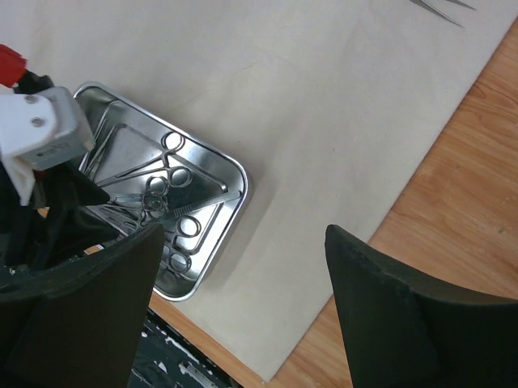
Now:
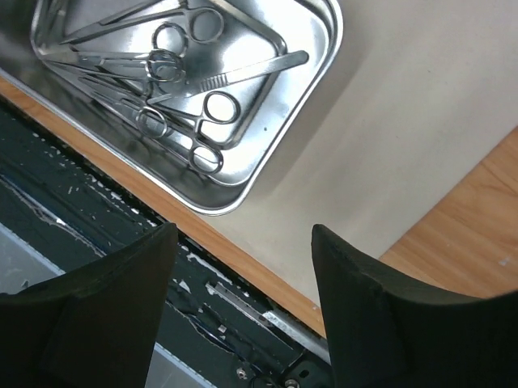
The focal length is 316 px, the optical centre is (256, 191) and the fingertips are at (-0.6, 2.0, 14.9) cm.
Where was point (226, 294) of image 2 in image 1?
[195, 374]
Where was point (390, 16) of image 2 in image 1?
[286, 170]
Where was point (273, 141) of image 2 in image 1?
[216, 249]
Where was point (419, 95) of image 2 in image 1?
[311, 216]
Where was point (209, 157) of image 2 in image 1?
[181, 260]
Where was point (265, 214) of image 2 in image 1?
[220, 302]
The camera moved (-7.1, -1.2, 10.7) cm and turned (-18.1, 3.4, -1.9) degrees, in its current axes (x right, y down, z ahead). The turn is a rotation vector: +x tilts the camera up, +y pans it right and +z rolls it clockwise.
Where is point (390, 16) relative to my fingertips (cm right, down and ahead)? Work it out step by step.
In image 1: (286, 170)
Lens distortion: small
Corrected for the turn = (286, 170) rotated by (18.1, -3.4, 1.9) degrees = (271, 65)
Disparity in x = 271 - 390 = -119 px
Pixels from centre = 271 - 256 = 15 px
Depth = (focal length * move right - pixels from centre * move ahead) / disparity = (316 * (-7.1) - 15 * 10.7) / (-119) = (-2243.6 - 160.5) / (-119) = -2404.1 / (-119) = 20.2 cm
Right of the camera: about 8.7 cm
Down from the camera: about -11.4 cm
Offset = (right, down, depth) - fingertips = (8.7, -11.4, 20.2) - (-0.6, 2.0, 14.9) = (9.3, -13.4, 5.3) cm
Would the fingertips close on that exact spot? no
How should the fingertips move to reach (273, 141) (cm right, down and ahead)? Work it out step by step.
In image 1: (216, 249)
Lens distortion: small
Corrected for the turn = (216, 249) rotated by (18.1, -3.4, 1.9) degrees = (197, 147)
Disparity in x = 197 - 273 = -76 px
Pixels from centre = 197 - 256 = -59 px
Depth = (focal length * move right - pixels from centre * move ahead) / disparity = (316 * (-7.1) - (-59) * 10.7) / (-76) = (-2243.6 - (-631.3)) / (-76) = -1612.3 / (-76) = 21.2 cm
Right of the camera = (x - centre x) * depth / focal length = (273 - 256) * 21.2 / 316 = 1.1 cm
Down from the camera = (y - centre y) * depth / focal length = (141 - 191) * 21.2 / 316 = -3.4 cm
Offset = (right, down, depth) - fingertips = (1.1, -3.4, 21.2) - (-0.6, 2.0, 14.9) = (1.7, -5.4, 6.3) cm
Would the fingertips close on that exact spot? no
